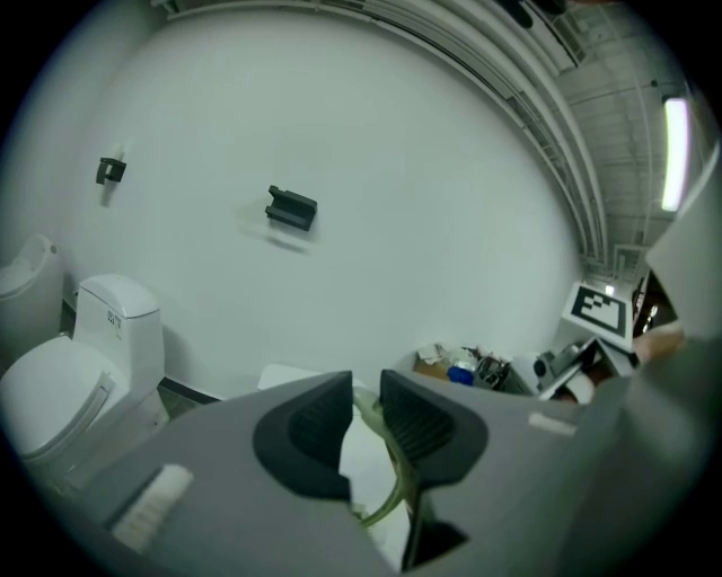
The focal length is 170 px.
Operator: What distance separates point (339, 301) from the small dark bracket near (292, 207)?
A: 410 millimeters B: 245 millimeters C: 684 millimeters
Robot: A
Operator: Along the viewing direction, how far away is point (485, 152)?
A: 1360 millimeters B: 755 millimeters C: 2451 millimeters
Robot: B
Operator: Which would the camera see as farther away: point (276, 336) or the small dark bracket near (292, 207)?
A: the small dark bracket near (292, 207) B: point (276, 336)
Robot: B
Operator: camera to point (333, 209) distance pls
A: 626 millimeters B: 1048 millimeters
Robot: A
